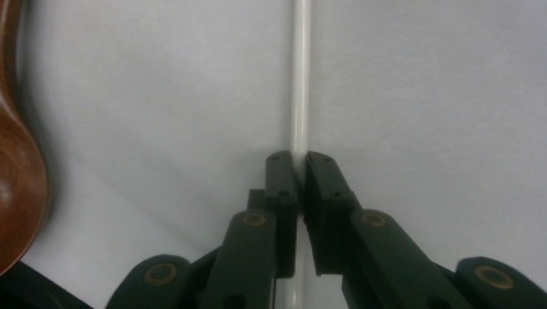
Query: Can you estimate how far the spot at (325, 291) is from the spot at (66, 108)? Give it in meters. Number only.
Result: 0.126
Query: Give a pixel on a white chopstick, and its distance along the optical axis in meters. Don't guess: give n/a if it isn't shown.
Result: (299, 83), 0.103 m
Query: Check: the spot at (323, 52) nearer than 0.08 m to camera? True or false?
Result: false
